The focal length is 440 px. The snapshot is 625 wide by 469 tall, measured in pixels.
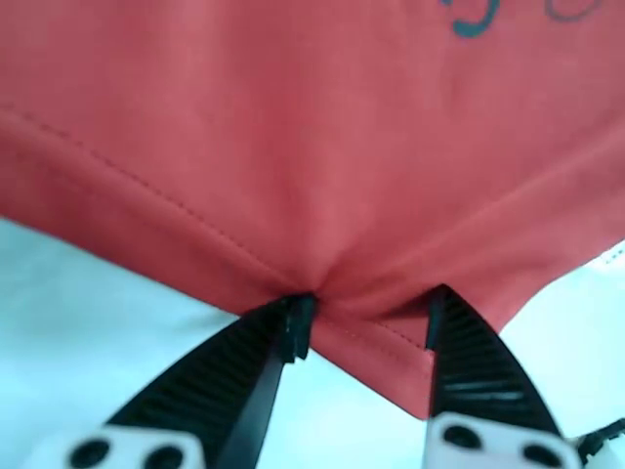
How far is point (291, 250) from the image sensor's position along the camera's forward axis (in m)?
0.121

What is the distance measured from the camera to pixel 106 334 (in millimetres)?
127

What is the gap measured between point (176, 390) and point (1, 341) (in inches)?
2.58

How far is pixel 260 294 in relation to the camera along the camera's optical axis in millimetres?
128

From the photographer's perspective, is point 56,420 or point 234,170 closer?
point 234,170

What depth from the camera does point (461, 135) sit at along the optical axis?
0.366 ft

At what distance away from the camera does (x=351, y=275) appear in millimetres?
128

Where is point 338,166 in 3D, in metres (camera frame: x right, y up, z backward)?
(0.007, 0.017, -0.110)

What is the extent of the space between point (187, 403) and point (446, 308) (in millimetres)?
68

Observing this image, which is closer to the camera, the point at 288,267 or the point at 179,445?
the point at 179,445

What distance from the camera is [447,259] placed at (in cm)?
12.8

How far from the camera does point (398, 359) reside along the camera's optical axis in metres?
0.148

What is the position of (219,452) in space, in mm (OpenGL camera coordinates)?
(-16, -38, -77)

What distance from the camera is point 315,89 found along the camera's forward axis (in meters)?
0.101

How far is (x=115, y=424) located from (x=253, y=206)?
0.186ft

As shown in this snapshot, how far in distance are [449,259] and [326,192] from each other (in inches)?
1.70

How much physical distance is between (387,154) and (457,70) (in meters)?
0.025

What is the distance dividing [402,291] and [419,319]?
0.013 metres

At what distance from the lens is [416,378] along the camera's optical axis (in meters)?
0.152

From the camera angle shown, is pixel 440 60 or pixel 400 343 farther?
pixel 400 343

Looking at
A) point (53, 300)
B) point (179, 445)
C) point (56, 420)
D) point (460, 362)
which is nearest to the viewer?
point (179, 445)

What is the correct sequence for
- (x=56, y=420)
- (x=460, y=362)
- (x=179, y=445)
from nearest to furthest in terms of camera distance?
(x=179, y=445) → (x=460, y=362) → (x=56, y=420)

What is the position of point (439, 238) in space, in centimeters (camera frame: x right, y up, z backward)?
(3.6, -0.1, -12.5)
